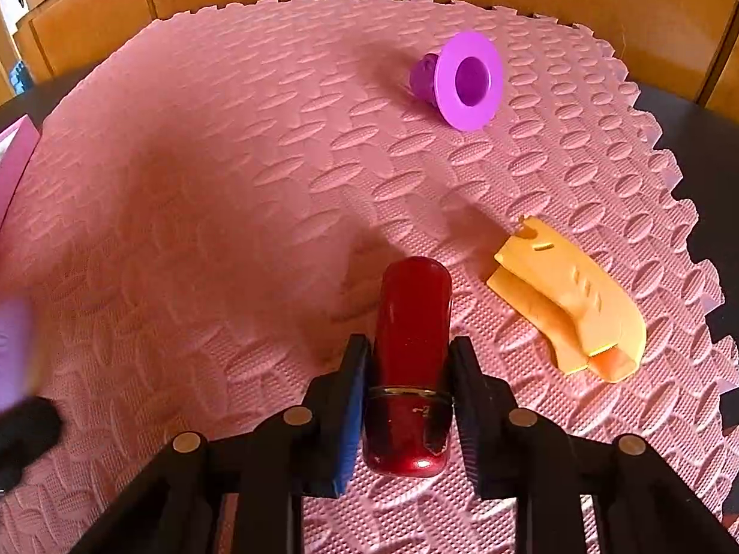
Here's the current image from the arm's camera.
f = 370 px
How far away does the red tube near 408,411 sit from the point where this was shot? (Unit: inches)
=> It's roughly 4 in from the lens.
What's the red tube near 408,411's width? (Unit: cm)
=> I'd say 2 cm.
